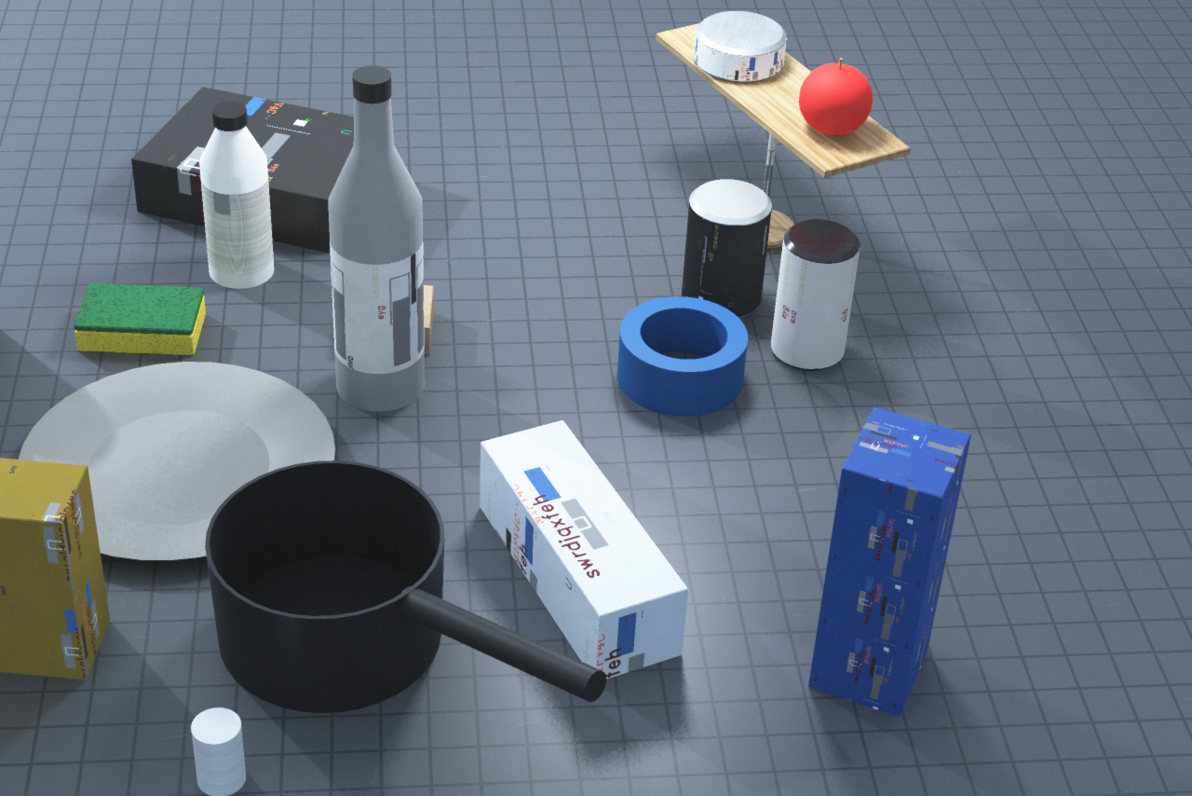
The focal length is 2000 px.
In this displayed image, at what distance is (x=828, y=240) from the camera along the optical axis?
171.7 centimetres

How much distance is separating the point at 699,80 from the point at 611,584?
89.2 cm

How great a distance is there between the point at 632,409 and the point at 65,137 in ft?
2.323

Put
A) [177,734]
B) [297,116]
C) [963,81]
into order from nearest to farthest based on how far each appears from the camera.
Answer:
[177,734] < [297,116] < [963,81]

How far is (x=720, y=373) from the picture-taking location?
1.694 m

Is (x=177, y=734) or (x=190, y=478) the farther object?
(x=190, y=478)

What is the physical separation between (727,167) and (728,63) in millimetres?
214

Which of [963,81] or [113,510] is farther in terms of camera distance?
[963,81]

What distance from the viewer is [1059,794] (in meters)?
1.392

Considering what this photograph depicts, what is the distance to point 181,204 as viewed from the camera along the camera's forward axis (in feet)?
6.251

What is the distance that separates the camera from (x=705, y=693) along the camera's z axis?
57.24 inches

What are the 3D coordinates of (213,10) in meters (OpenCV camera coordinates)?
(-0.434, -0.439, 2.265)

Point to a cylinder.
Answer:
(218,751)

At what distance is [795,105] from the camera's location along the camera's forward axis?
1.827m

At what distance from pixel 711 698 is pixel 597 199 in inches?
26.74

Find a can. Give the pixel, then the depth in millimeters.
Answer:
(739, 47), 1838 millimeters

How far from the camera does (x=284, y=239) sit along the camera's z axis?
1.892 meters

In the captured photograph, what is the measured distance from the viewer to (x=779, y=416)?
1718mm

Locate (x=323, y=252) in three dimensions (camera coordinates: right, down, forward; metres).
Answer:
(-0.257, -0.138, 1.887)
